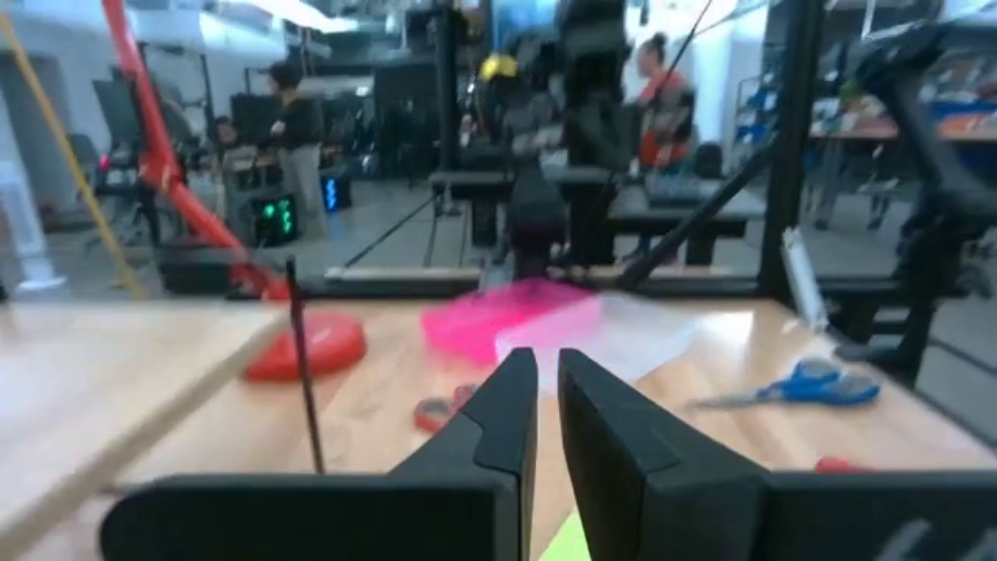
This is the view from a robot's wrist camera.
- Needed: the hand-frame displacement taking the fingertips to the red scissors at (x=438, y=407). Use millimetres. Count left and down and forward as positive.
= 71, 213, 308
